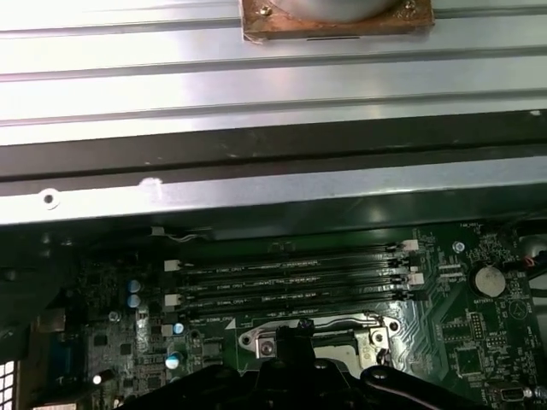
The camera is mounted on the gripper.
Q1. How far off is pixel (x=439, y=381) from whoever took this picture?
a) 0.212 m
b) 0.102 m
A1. a

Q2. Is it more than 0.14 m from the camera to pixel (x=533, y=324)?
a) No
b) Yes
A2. b

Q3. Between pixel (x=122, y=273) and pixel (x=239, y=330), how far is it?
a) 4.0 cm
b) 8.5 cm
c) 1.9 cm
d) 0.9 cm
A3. b

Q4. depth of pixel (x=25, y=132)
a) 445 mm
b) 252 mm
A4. b

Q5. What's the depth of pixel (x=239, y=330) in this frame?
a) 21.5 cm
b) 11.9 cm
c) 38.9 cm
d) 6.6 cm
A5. a

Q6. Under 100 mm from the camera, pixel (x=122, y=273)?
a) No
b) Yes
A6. a

